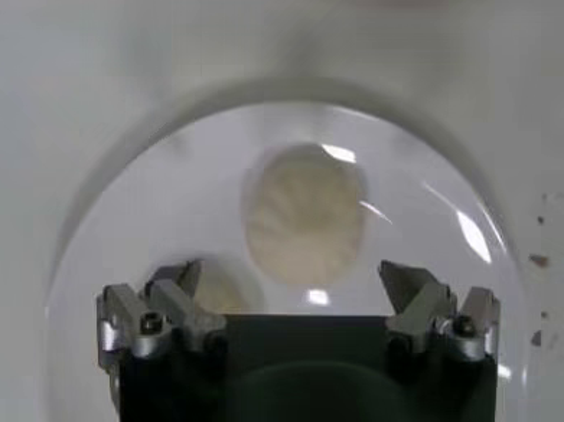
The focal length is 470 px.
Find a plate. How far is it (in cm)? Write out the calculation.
Location: (163, 218)
Opposite edges: (60, 262), (515, 261)
Apparent span = √((515 - 60)² + (262 - 261)²) = 455 px
Actual span ≈ 30.4 cm
Depth = focal length · actual span / apparent span = 470 · 30.4 / 455 = 31.4 cm
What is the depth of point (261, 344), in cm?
14.9
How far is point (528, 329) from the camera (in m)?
0.331
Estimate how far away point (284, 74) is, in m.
0.331
